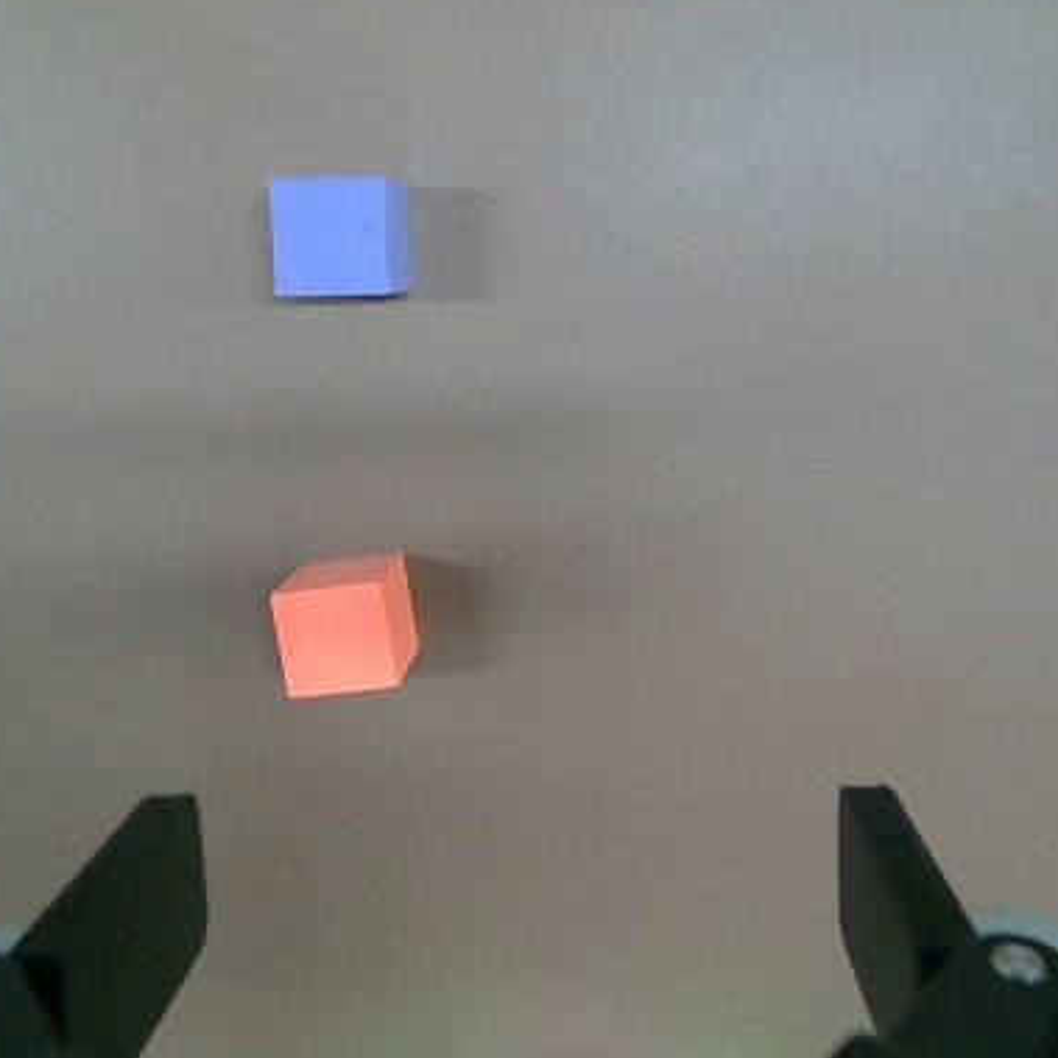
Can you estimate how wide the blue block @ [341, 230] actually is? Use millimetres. 69
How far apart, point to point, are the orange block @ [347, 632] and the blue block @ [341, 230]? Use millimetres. 214
